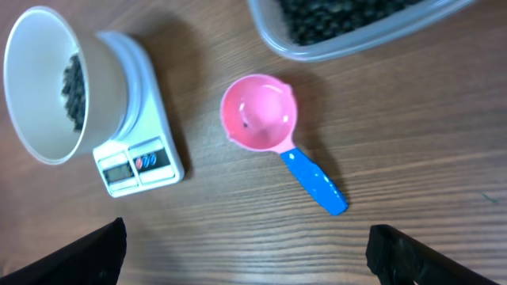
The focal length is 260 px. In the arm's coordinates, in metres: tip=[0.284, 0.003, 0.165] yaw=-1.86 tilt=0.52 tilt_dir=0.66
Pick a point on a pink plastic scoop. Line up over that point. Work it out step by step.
Pink plastic scoop: pixel (259, 106)
Going straight down, the gripper lands at: (327, 155)
Offset right in the image ≈ -0.070 m
Offset up in the image ≈ 0.048 m
Image right, in the arm's axes = (cos(yaw), sin(yaw)) = (cos(-1.86), sin(-1.86)) = (-0.285, -0.958)
Image up, in the arm's axes = (-sin(yaw), cos(yaw)) = (0.958, -0.285)
Move = offset right · image right + offset up · image up = -0.070 · (-0.285, -0.958) + 0.048 · (0.958, -0.285) = (0.066, 0.053) m
New position = tip + move = (0.284, 0.003) + (0.066, 0.053) = (0.350, 0.056) m
Distance to move = √(0.066² + 0.053²) = 0.085 m
Lined up already (within 0.02 m)? 0.085 ≥ 0.02, so no
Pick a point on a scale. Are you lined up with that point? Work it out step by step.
Scale: pixel (138, 161)
Going straight down, the gripper lands at: (327, 155)
Offset right in the image ≈ -0.246 m
Offset up in the image ≈ -0.027 m
Image right, in the arm's axes = (cos(yaw), sin(yaw)) = (cos(-1.86), sin(-1.86)) = (-0.285, -0.958)
Image up, in the arm's axes = (-sin(yaw), cos(yaw)) = (0.958, -0.285)
Move = offset right · image right + offset up · image up = -0.246 · (-0.285, -0.958) + (-0.027) · (0.958, -0.285) = (0.044, 0.243) m
New position = tip + move = (0.284, 0.003) + (0.044, 0.243) = (0.328, 0.246) m
Distance to move = √(0.044² + 0.243²) = 0.247 m
Lined up (within 0.02 m)? 0.247 ≥ 0.02, so no
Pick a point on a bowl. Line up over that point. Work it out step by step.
Bowl: pixel (46, 39)
Going straight down, the gripper lands at: (327, 155)
Offset right in the image ≈ -0.330 m
Offset up in the image ≈ 0.128 m
Image right, in the arm's axes = (cos(yaw), sin(yaw)) = (cos(-1.86), sin(-1.86)) = (-0.285, -0.958)
Image up, in the arm's axes = (-sin(yaw), cos(yaw)) = (0.958, -0.285)
Move = offset right · image right + offset up · image up = -0.330 · (-0.285, -0.958) + 0.128 · (0.958, -0.285) = (0.217, 0.280) m
New position = tip + move = (0.284, 0.003) + (0.217, 0.280) = (0.501, 0.283) m
Distance to move = √(0.217² + 0.280²) = 0.354 m
Lined up already (within 0.02 m)? 0.354 ≥ 0.02, so no
